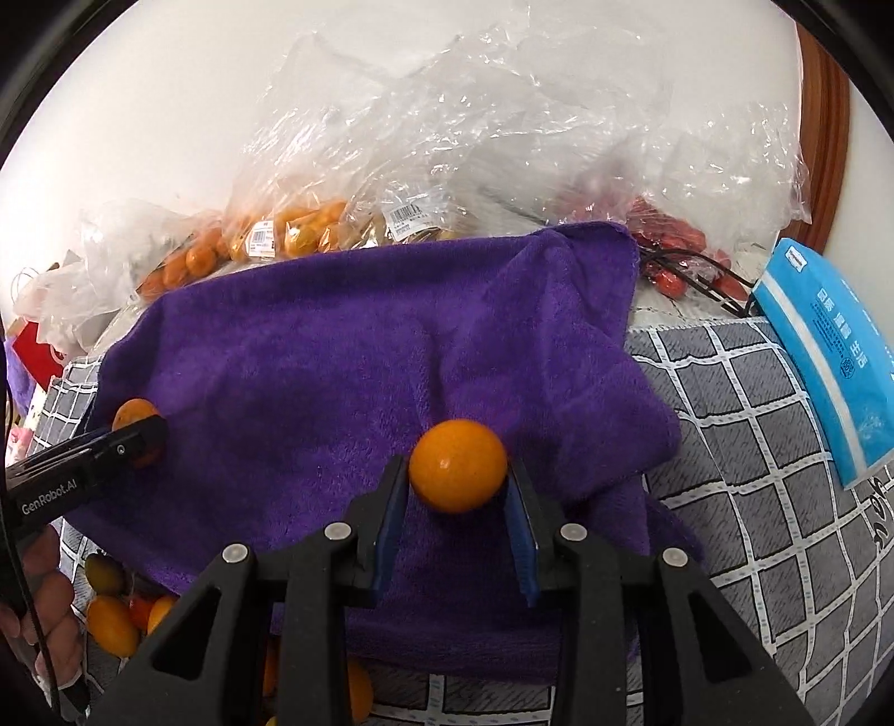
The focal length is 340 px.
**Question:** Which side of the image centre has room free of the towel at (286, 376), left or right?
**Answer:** right

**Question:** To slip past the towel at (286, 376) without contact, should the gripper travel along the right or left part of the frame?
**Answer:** right

